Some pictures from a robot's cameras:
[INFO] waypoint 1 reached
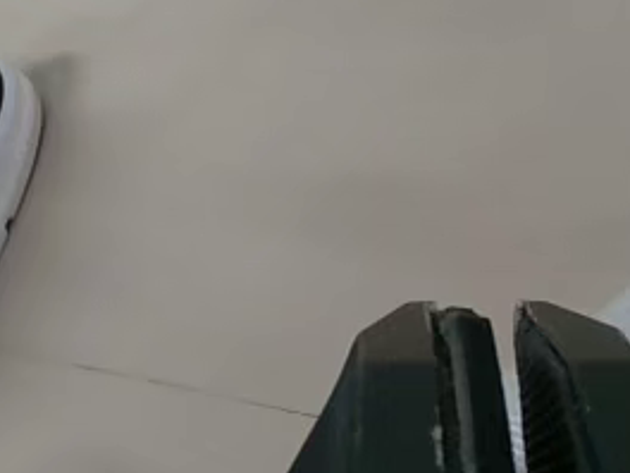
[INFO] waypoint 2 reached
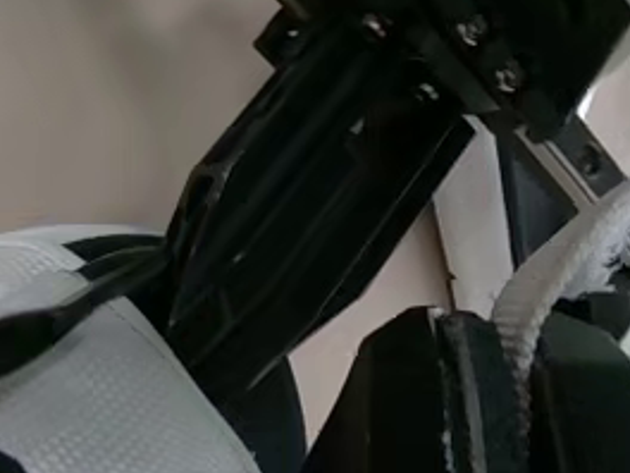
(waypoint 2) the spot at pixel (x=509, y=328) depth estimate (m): 0.081
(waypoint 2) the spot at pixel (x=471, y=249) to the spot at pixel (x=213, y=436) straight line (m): 0.228
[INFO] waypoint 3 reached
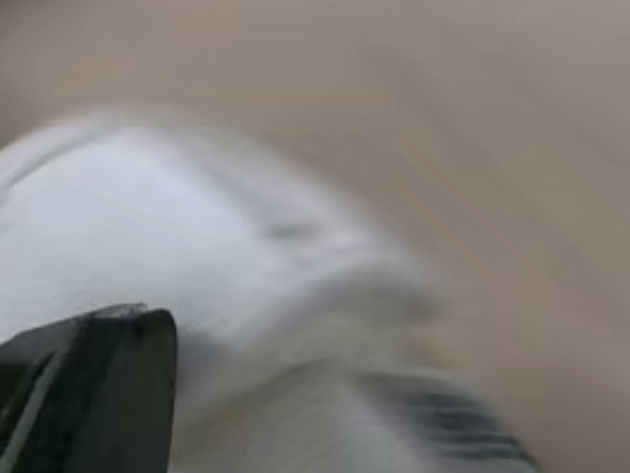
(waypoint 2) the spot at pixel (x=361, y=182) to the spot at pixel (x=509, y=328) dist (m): 0.076
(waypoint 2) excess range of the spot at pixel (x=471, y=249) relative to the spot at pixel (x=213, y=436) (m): 0.216
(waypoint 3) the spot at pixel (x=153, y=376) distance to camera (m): 0.092
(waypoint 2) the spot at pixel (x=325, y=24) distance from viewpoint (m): 0.159
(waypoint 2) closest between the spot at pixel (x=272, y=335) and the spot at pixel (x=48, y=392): spot at pixel (x=48, y=392)
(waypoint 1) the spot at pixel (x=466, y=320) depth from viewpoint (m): 0.083
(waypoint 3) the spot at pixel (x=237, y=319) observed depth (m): 0.104
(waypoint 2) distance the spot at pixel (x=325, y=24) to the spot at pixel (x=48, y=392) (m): 0.079
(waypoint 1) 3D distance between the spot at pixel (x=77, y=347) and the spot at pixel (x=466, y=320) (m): 0.212
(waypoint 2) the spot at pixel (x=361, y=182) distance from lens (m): 0.155
